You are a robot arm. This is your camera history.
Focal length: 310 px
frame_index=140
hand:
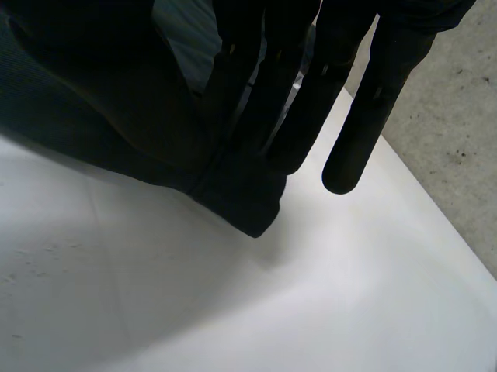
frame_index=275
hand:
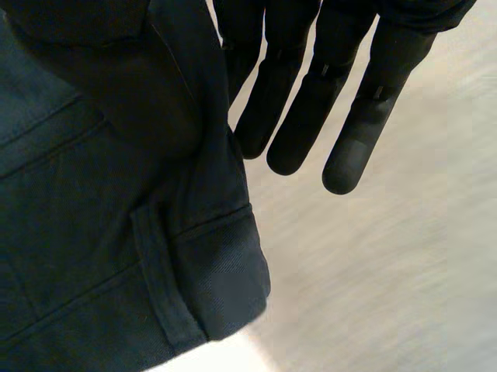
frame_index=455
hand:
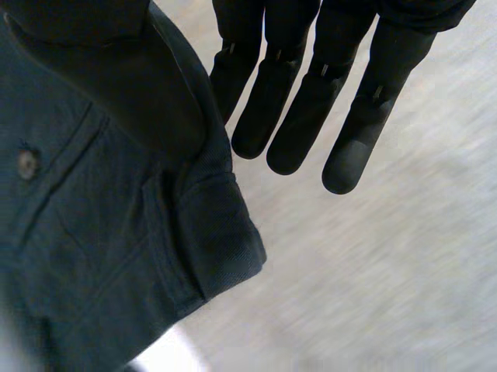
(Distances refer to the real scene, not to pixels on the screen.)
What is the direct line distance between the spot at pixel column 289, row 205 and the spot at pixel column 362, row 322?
Roughly 8.9 inches.
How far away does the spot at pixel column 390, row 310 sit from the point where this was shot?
19.3 inches.
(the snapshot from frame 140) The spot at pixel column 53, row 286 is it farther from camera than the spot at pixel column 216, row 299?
No
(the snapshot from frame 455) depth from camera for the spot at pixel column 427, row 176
20.1 inches, roughly.
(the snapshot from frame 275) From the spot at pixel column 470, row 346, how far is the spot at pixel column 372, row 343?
That's roughly 5.8 inches.
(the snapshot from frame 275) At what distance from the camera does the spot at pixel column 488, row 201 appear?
The spot at pixel column 488, row 201 sits about 19.2 inches away.
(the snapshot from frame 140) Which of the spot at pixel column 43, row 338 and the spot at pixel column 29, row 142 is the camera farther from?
The farther one is the spot at pixel column 29, row 142.
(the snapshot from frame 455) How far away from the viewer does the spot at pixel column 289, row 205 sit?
The depth is 22.0 inches.
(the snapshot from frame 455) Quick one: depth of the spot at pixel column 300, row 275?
The depth is 21.0 inches.
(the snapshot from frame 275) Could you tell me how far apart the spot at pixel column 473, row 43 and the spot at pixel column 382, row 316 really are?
It comes to 19.0 inches.
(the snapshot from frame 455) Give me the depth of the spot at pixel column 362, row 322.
19.6 inches.
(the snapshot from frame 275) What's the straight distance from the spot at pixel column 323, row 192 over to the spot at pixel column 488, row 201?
Roughly 10.2 inches.
